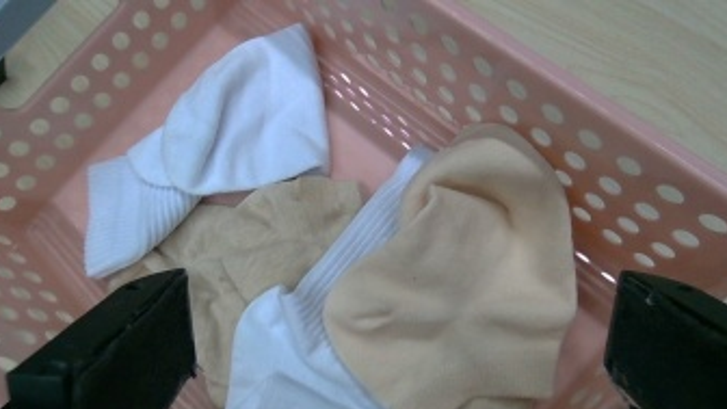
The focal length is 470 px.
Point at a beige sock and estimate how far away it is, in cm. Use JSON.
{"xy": [448, 310], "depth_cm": 18.9}
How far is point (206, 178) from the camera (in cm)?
23.0
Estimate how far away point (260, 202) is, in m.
0.231
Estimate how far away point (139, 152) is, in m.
0.240
